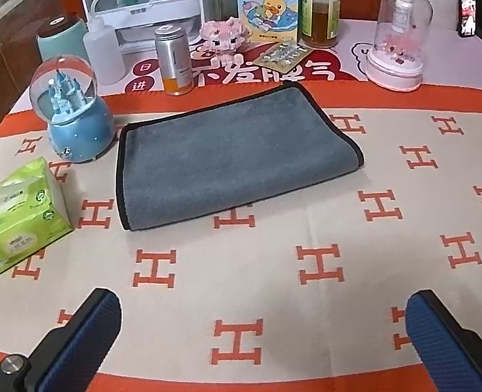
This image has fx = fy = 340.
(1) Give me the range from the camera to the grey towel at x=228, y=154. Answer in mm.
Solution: roughly 436 mm
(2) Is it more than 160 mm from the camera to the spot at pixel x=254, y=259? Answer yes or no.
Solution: yes
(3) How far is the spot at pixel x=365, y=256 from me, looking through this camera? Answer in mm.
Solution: roughly 344 mm
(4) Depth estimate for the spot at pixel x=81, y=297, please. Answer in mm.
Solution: roughly 333 mm
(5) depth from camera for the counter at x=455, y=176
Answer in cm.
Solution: roughly 40.3 cm
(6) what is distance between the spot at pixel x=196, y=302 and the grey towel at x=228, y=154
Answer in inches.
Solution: roughly 7.7 in
